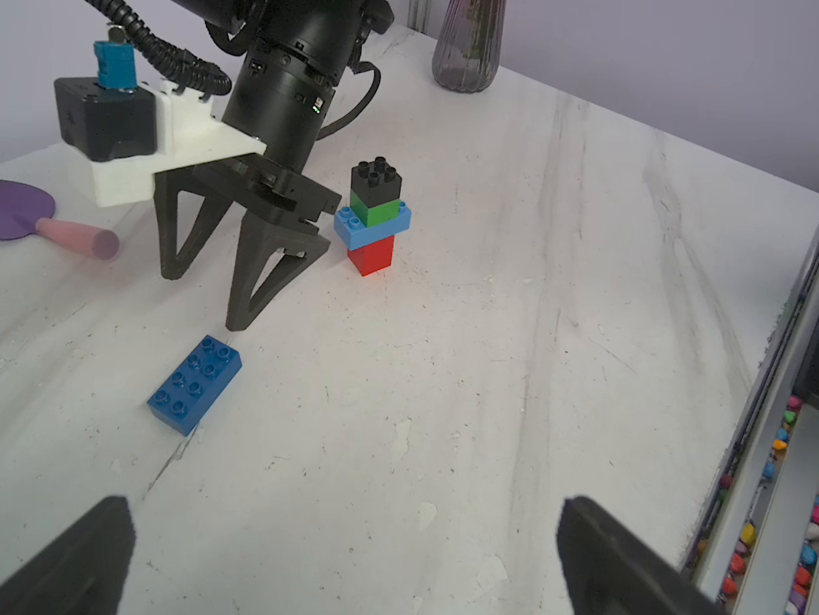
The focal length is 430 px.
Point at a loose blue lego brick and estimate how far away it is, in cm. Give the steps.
Location: (195, 385)
Edge pixels: (176, 367), (216, 399)
Span in pixels = sqrt((216 - 176)**2 + (399 - 367)**2) = 51 px
Actual span ~ 3.6 cm
Depth = focal length * actual span / span in pixels = 430 * 3.6 / 51 = 30.4 cm
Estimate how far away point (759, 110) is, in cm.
60.9
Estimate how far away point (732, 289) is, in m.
0.432
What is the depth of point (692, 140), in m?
0.676
